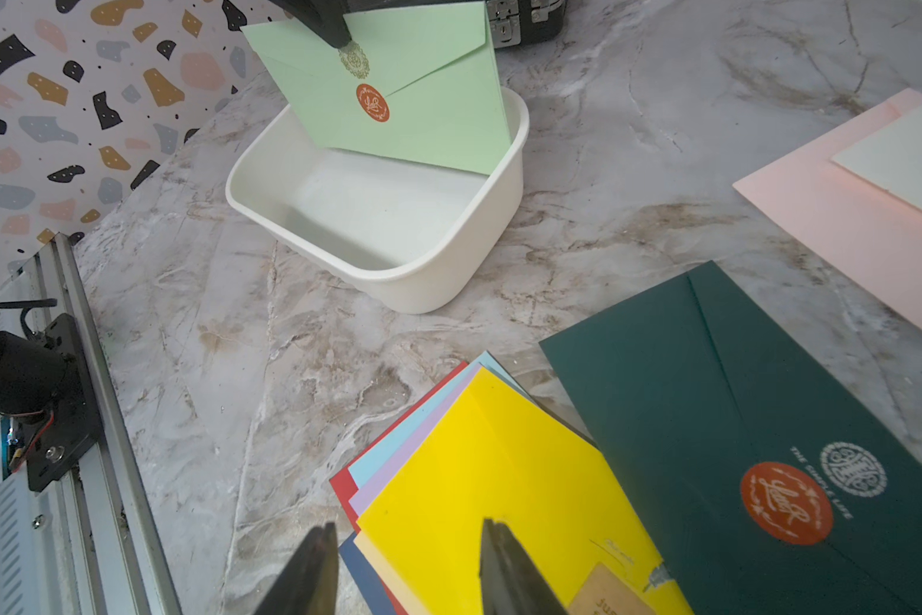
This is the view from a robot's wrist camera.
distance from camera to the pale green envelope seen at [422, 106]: 26.5 centimetres
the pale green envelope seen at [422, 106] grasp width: 9.9 centimetres
